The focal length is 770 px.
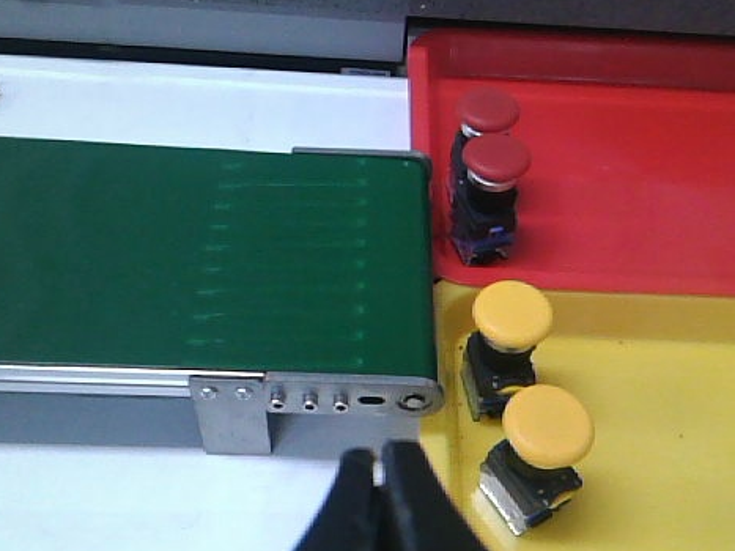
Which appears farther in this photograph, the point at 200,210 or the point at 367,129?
the point at 367,129

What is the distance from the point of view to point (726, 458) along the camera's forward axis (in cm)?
39.4

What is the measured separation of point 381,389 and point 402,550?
0.853ft

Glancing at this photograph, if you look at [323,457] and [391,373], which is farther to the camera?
[323,457]

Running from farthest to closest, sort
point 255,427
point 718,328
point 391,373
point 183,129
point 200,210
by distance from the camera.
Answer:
point 183,129, point 718,328, point 200,210, point 255,427, point 391,373

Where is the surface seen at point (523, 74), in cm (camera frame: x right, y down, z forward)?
(11.8, -15.2, 59.2)

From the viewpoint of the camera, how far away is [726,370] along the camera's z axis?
0.429m

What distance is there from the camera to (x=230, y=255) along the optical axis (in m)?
0.384

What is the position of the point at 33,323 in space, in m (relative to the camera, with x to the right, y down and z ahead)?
(-0.150, 0.022, 0.353)

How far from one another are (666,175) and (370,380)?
0.994 feet

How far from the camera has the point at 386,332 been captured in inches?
14.11

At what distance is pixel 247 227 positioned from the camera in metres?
0.397

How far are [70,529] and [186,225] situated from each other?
0.508ft

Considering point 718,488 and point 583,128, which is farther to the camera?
point 583,128

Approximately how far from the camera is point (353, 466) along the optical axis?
0.342ft

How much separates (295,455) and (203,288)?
0.320 feet

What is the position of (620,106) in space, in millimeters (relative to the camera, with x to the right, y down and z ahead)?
(189, -126, 580)

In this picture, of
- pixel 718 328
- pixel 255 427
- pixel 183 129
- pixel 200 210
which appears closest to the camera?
pixel 255 427

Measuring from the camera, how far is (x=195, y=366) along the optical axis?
34.2 cm

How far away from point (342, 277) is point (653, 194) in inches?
10.03

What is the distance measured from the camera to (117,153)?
16.81 inches

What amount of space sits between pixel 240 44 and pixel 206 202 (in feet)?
0.774

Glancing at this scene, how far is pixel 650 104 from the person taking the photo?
58.3cm
